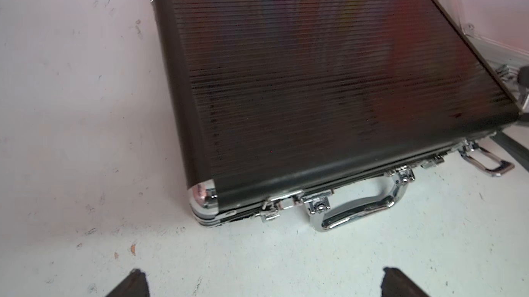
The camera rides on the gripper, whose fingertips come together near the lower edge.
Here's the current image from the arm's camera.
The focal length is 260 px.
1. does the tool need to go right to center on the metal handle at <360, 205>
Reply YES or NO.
YES.
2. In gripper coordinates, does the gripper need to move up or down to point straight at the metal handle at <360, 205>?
Down.
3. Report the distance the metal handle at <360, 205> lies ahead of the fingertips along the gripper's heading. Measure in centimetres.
Approximately 14.1 centimetres.
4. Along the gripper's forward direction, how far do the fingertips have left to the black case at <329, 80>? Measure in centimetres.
Approximately 14.9 centimetres.
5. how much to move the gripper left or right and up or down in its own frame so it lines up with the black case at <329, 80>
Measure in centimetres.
Right: 5.7 centimetres; up: 3.4 centimetres.
